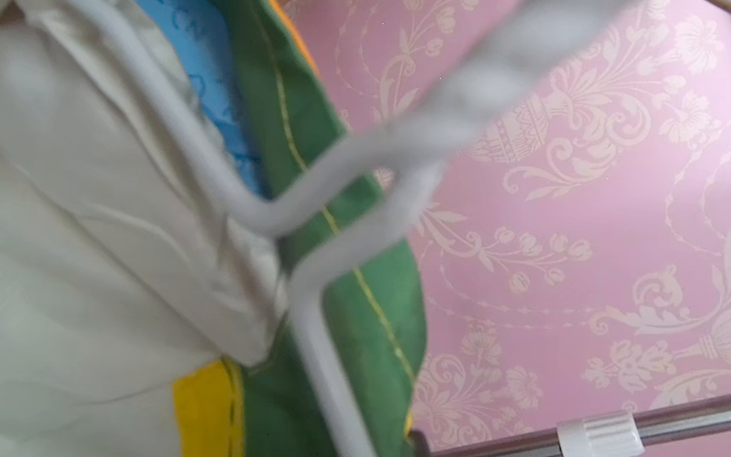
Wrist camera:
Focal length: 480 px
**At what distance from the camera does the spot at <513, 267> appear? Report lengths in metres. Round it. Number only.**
0.55

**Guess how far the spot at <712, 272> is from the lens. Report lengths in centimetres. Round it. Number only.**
48

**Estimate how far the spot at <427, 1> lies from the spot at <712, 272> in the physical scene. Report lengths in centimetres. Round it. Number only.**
40

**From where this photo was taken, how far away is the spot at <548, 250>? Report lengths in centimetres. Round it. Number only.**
53

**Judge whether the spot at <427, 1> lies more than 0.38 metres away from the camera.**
yep

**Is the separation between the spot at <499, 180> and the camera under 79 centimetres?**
yep

